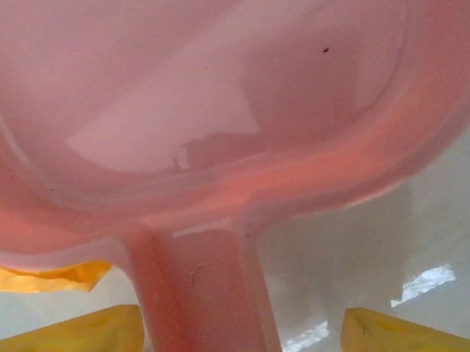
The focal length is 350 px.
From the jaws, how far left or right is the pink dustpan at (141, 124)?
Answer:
Left 3.0 centimetres
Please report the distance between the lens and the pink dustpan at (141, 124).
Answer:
Around 10.2 centimetres
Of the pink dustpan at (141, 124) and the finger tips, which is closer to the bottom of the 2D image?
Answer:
The finger tips
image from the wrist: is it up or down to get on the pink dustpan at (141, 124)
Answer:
Up
